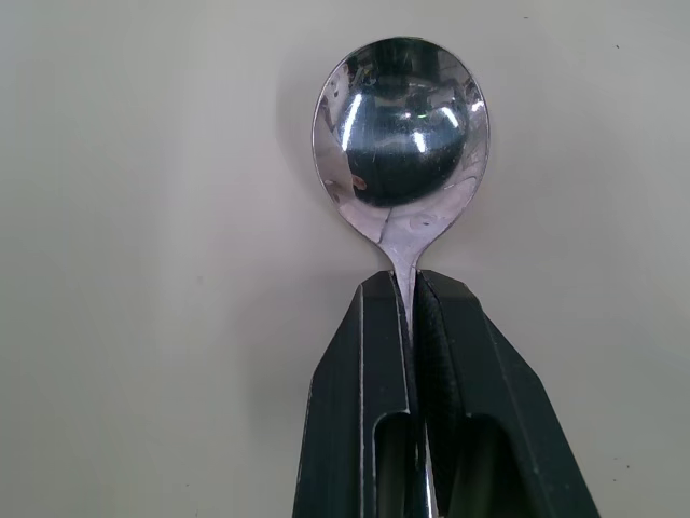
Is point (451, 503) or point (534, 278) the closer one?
point (451, 503)

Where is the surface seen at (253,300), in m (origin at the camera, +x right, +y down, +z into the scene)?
(-0.022, 0.011, 0.106)

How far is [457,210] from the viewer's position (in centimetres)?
9.8

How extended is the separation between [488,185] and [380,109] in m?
0.037

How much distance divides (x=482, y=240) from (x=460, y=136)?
27 mm

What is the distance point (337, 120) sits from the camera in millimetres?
101

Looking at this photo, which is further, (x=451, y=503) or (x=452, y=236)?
(x=452, y=236)

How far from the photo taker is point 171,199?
4.58 inches

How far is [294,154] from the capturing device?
0.118m

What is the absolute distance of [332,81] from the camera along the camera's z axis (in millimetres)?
101

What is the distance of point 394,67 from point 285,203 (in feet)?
0.143

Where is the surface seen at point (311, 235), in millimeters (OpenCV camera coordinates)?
(-8, -6, 111)

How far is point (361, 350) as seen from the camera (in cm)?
6.7

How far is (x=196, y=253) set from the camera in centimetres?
11.1

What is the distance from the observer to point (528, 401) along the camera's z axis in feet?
0.197

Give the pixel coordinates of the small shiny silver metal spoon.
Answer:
[402,136]

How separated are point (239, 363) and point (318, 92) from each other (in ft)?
0.256
